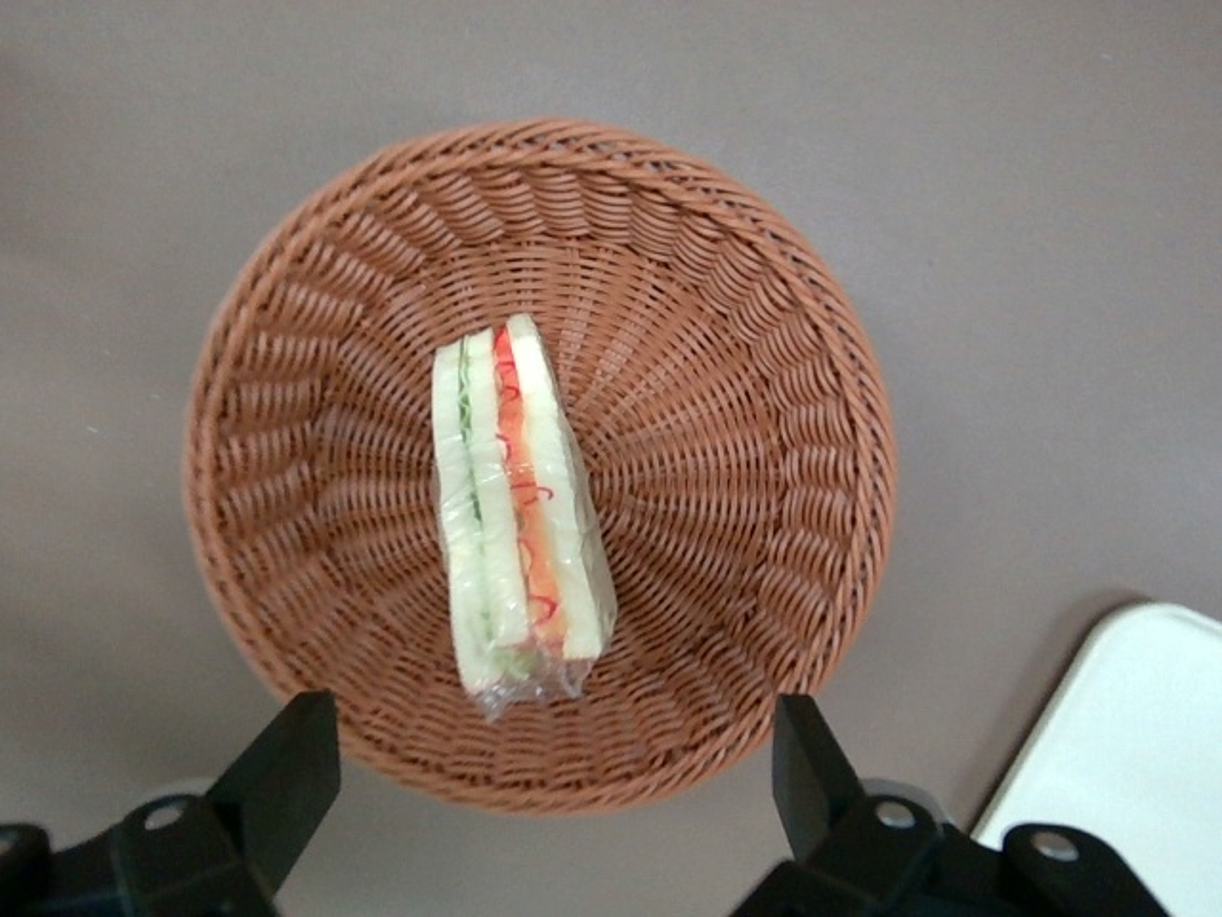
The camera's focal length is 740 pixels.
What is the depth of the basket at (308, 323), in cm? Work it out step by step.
Real span ≈ 28.9 cm
Edge pixels: (268, 237), (817, 693)
Apparent span = √((817 − 268)² + (693 − 237)²) = 714 px
Distance from the camera = focal length × real span ÷ apparent span = 740 × 28.9 ÷ 714 = 30.0 cm
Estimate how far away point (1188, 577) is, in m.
0.365
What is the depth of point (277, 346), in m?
0.307
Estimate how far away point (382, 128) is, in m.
0.325
